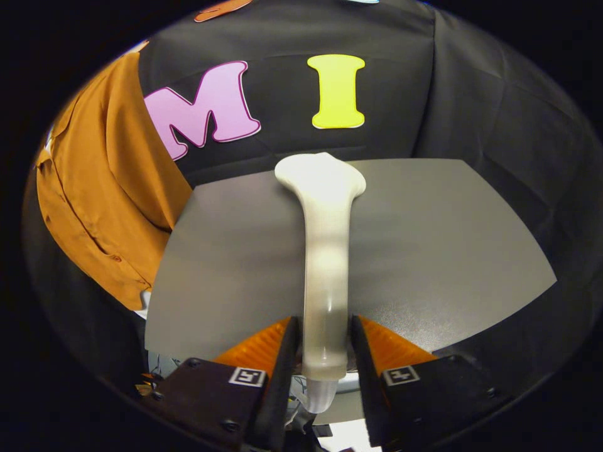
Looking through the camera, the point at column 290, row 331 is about 11.6 cm away.
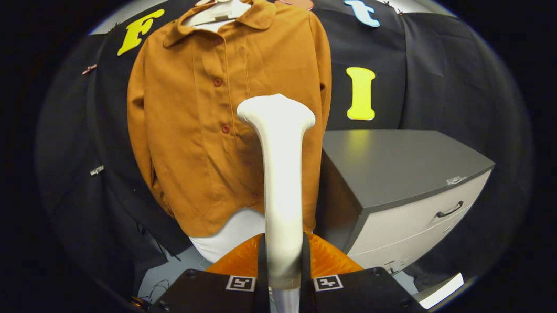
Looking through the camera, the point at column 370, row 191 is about 20.0 cm away.
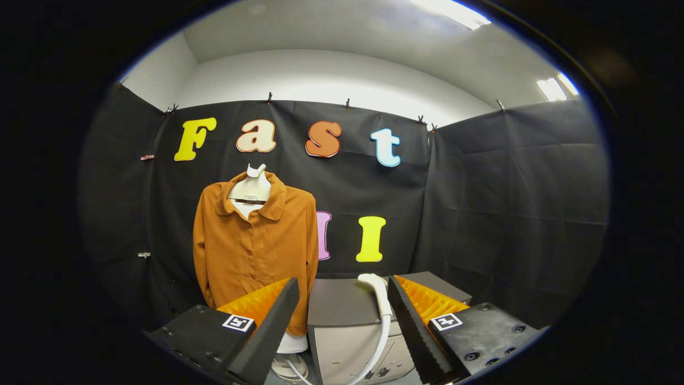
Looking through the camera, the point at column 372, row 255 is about 105.8 cm away.
